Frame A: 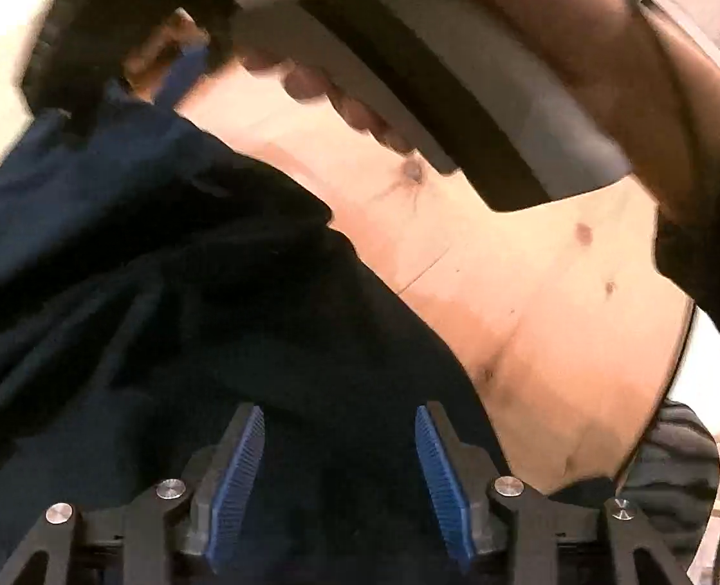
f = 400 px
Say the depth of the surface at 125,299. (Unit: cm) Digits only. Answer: 15.5
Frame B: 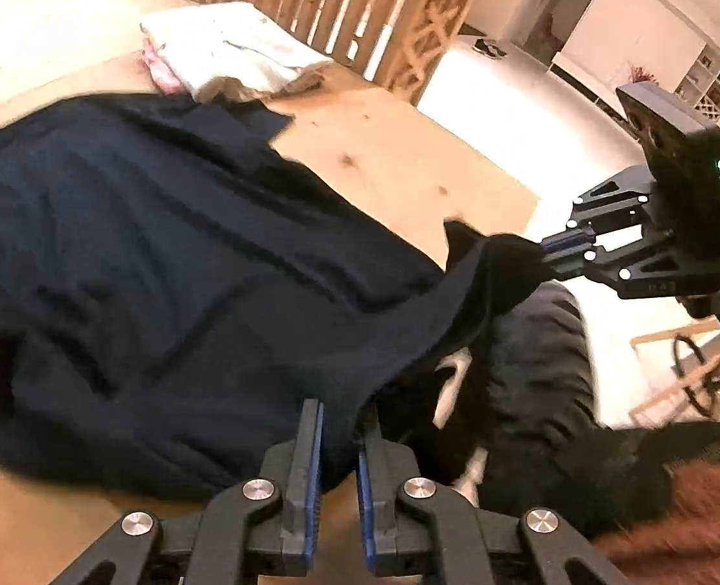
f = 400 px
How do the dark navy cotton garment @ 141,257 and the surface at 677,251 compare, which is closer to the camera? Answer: surface at 677,251
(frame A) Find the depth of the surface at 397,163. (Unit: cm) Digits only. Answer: 22.4
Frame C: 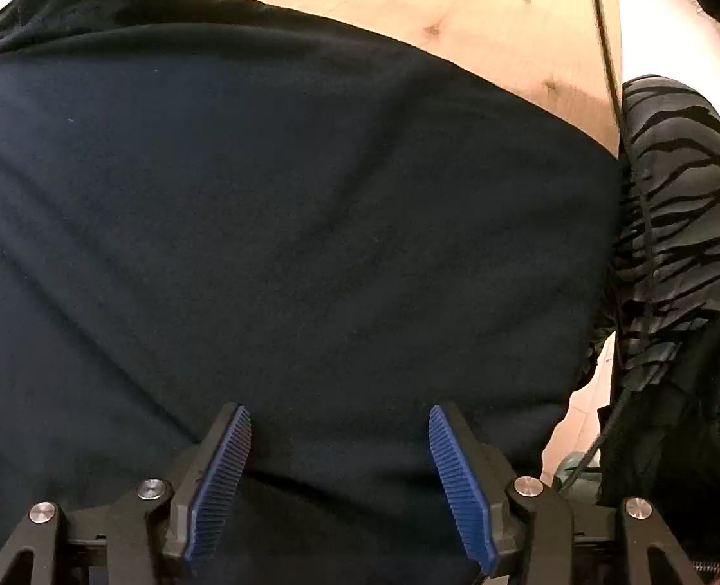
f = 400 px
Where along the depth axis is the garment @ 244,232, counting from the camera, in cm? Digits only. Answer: 14.4
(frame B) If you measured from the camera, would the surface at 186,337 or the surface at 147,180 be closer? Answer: surface at 186,337
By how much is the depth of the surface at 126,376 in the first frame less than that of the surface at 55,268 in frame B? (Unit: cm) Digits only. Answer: 3.6
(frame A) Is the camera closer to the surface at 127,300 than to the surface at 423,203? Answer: Yes.
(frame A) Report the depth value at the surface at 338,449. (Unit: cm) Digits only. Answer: 16.0
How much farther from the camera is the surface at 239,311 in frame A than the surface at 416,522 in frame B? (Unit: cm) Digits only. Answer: 10.4
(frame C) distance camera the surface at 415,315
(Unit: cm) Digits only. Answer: 13.6
